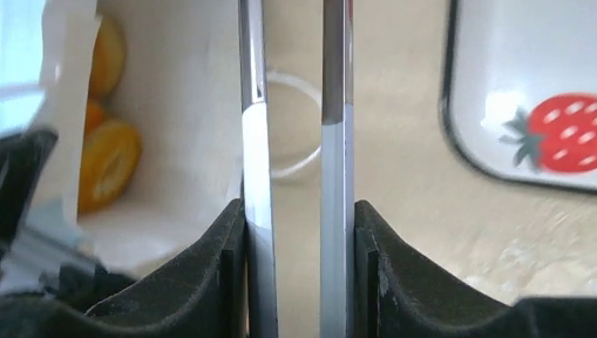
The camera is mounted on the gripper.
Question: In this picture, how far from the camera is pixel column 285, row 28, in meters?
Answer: 0.40

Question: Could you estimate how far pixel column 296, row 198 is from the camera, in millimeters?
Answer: 407

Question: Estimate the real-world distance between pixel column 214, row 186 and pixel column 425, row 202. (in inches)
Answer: 8

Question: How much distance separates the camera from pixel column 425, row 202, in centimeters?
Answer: 34

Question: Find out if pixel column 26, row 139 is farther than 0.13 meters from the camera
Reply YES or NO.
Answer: YES

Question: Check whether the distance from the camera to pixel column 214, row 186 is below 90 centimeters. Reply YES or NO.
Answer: YES

